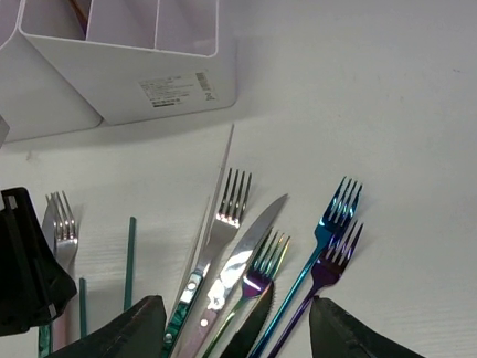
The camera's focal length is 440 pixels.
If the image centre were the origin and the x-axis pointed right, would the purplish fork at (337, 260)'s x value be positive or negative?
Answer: Positive.
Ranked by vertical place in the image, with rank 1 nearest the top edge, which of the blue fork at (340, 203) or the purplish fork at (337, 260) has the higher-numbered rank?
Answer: The purplish fork.
